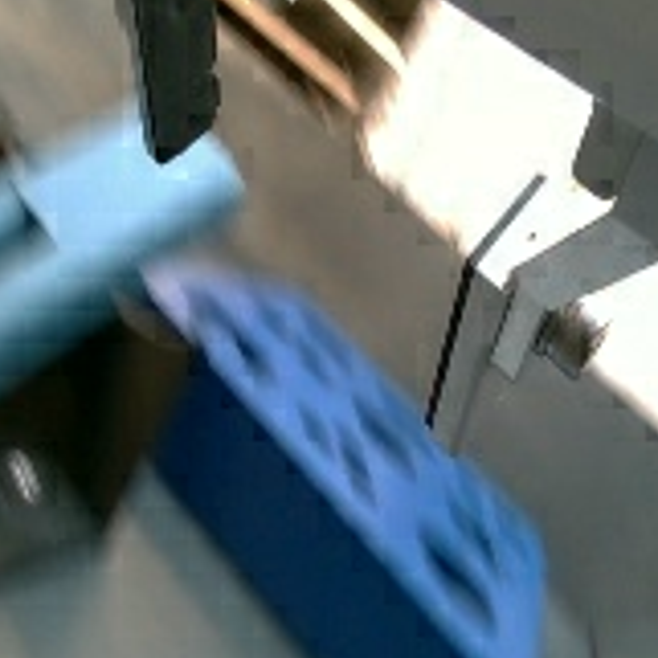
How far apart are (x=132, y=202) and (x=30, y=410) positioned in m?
0.07

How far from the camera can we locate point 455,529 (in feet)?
1.11

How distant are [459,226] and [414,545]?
404 mm

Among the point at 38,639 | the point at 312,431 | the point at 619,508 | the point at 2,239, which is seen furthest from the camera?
the point at 619,508

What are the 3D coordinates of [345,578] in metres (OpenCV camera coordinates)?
(0.007, 0.077, 0.259)

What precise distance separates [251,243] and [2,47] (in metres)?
0.29

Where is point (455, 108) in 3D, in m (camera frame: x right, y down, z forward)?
(0.126, -0.165, 0.660)

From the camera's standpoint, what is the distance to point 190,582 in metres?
0.25

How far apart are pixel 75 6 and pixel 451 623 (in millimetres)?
503

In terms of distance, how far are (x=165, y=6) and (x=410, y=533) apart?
20.5 centimetres

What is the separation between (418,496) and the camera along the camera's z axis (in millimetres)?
339

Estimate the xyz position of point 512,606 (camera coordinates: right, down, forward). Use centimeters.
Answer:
(8.9, 10.2, 31.2)

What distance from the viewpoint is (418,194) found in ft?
2.19

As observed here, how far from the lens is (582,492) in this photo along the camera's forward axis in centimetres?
56.8

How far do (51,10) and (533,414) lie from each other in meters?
0.49

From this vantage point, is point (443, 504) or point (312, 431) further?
point (443, 504)

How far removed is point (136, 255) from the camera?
0.22 metres

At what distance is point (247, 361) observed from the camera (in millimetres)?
313

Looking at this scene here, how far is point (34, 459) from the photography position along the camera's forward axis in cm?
22.4

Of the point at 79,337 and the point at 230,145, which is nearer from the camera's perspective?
the point at 79,337

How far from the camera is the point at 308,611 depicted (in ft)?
0.86

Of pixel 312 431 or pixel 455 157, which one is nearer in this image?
pixel 312 431

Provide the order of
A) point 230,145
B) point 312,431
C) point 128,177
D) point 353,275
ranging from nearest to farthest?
point 128,177 → point 312,431 → point 353,275 → point 230,145
